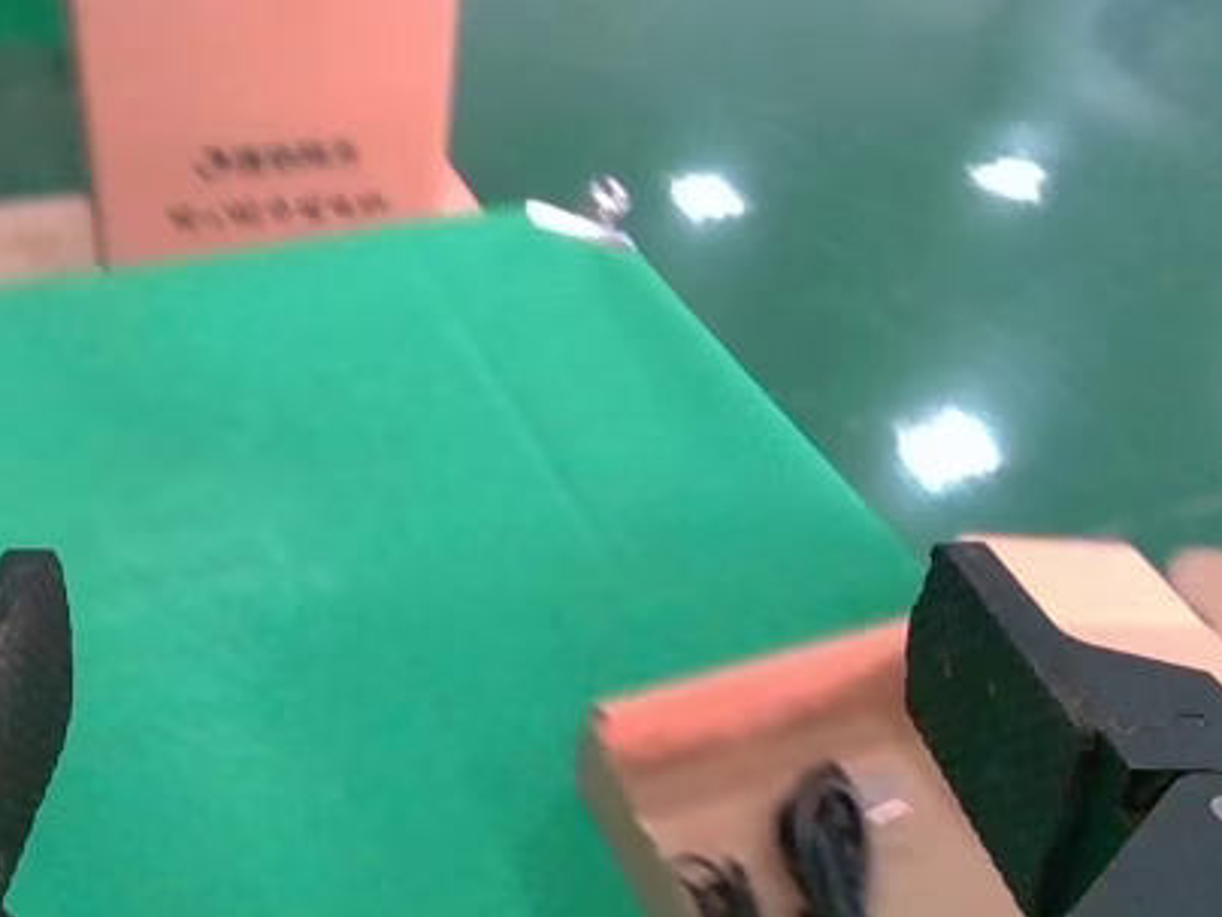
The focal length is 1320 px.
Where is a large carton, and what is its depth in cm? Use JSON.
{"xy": [258, 10], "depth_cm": 141.6}
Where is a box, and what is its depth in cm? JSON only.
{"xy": [757, 691], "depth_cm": 57.7}
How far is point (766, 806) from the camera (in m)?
0.572
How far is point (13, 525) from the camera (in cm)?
68.8
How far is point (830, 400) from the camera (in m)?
2.018
